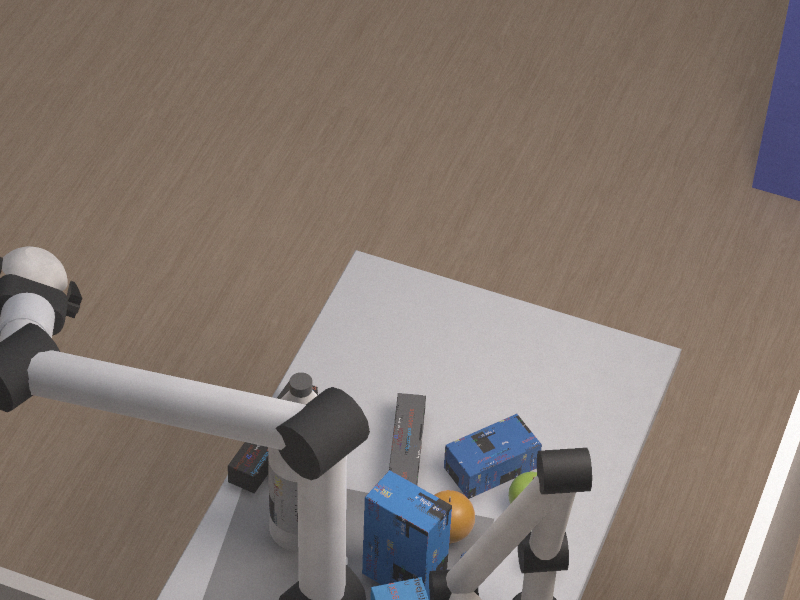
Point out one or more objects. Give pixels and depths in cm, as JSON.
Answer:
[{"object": "bowl", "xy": [36, 266], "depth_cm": 306.2}]

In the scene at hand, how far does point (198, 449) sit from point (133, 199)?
0.65 m

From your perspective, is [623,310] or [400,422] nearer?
[400,422]

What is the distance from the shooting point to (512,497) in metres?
3.21

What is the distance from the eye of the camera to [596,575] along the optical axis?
3.94 m

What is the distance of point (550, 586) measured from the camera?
302.0cm

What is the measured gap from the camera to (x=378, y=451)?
10.848 feet

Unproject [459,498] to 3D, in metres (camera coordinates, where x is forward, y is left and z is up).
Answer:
(3.169, -0.082, -0.274)

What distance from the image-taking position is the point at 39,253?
309.0cm

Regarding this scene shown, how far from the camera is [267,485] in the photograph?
325.7 centimetres

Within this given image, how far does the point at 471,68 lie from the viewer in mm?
4823

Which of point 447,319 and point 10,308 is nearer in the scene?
point 10,308

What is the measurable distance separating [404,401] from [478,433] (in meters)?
0.13

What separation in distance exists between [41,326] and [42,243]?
5.105ft

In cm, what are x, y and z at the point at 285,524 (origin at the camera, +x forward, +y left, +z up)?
(314.1, 15.7, -30.7)

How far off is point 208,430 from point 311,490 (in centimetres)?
14.5

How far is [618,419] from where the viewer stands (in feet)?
11.03

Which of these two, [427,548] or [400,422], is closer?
[427,548]
